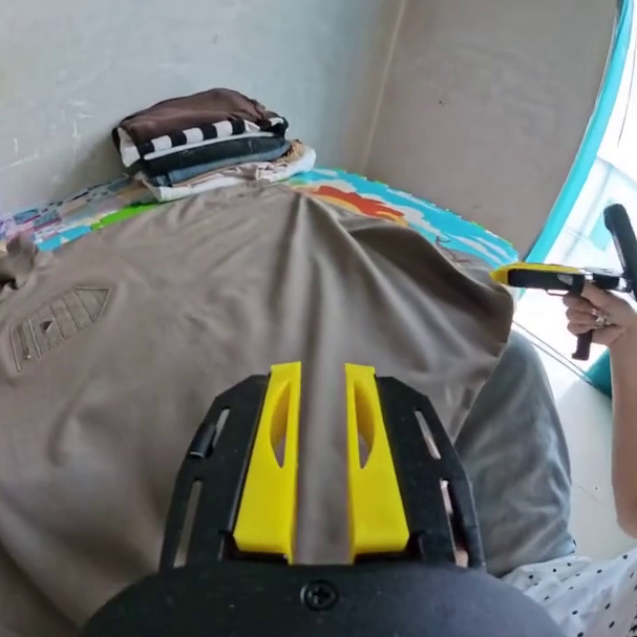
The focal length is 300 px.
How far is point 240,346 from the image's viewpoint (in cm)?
31.5

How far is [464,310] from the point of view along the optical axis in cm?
41.5

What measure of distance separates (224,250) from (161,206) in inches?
11.59

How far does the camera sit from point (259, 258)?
18.34 inches

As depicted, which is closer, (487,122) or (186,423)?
(186,423)

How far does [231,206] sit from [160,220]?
16.2 centimetres

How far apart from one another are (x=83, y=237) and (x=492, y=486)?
2.893 ft

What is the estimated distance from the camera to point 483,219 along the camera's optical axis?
5.190 feet

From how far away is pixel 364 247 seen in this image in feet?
1.724

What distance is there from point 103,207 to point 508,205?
74.11 inches

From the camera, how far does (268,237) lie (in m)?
0.526

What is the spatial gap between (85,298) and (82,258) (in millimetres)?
145

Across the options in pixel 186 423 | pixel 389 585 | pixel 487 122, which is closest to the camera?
pixel 389 585

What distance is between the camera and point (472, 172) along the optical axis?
4.945ft

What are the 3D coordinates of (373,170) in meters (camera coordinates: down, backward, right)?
(-1.003, -1.859, 0.355)

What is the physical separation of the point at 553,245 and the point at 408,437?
2.073 meters

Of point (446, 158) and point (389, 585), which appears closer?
point (389, 585)

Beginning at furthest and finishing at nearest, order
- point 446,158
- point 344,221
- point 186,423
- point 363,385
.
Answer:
point 446,158 → point 344,221 → point 186,423 → point 363,385

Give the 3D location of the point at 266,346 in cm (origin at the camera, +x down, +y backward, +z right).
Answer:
(3.0, -31.9, -5.8)

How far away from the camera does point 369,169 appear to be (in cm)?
186.9

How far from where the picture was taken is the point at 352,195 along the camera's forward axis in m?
0.788

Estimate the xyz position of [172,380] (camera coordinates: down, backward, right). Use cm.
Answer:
(5.8, -26.9, -14.5)

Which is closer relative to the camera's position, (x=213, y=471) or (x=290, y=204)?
(x=213, y=471)
